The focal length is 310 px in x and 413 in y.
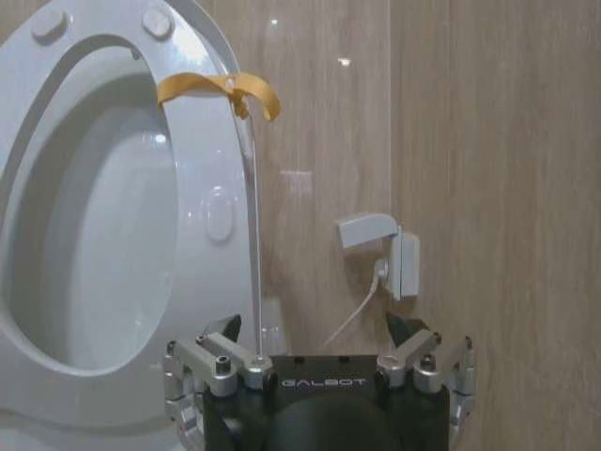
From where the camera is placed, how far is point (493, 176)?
1.235 feet

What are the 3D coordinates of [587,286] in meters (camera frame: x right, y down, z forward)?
(0.250, 0.039, 0.265)

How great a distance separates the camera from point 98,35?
14.49 inches

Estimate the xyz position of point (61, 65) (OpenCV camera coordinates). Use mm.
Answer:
(-298, -149, 362)

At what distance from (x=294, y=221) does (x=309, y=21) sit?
33.5 centimetres

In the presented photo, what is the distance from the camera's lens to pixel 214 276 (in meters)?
0.321

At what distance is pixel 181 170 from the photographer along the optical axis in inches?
13.28

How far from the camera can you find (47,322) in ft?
1.176

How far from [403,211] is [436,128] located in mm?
170

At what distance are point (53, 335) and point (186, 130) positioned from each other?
251 mm

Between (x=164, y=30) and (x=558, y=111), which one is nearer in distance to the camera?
(x=558, y=111)

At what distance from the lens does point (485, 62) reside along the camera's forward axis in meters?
0.388

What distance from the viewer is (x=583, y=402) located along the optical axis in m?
0.270

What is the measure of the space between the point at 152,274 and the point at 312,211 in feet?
1.115

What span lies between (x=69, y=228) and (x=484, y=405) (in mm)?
581

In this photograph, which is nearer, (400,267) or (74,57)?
(74,57)

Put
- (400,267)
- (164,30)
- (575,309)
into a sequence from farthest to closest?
(400,267), (164,30), (575,309)

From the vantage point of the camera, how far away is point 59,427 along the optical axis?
13.54 inches

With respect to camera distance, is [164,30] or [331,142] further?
[331,142]

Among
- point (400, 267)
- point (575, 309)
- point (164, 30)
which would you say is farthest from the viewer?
point (400, 267)

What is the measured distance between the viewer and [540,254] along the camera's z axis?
0.311 metres

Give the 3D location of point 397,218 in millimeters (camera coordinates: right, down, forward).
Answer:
(206, -17, 674)

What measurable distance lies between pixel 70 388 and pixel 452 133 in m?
0.560
